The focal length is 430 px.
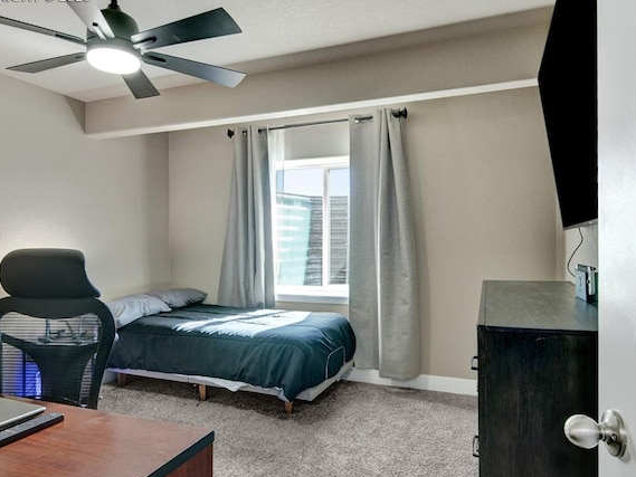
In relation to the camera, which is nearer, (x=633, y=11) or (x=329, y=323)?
(x=633, y=11)

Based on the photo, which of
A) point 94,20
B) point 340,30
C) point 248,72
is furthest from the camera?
point 248,72

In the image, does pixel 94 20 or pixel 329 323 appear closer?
pixel 94 20

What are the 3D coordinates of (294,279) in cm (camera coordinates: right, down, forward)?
(-23, 40, 424)

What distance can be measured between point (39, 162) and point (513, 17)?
347cm

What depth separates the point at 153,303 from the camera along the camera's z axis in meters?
3.79

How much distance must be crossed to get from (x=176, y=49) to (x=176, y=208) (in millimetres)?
2221

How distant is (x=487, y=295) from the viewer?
5.71ft

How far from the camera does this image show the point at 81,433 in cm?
109

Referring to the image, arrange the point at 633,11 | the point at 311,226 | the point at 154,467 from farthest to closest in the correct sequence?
the point at 311,226 > the point at 154,467 > the point at 633,11

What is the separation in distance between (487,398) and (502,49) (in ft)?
7.00

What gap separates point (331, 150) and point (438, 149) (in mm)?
970

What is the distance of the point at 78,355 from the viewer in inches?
64.4

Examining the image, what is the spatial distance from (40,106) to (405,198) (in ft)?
9.89

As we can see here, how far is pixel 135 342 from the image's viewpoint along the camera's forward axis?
3370mm

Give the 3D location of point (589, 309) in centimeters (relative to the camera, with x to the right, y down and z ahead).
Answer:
(83, 22, 134)

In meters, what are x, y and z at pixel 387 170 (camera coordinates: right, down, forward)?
(0.58, -0.57, 3.60)

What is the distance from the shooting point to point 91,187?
3.80 meters

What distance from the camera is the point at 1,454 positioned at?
0.98m

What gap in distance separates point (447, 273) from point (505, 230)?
56 cm

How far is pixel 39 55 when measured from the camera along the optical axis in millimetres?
2794

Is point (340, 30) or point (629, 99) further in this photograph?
point (340, 30)

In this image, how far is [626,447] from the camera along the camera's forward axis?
63 cm
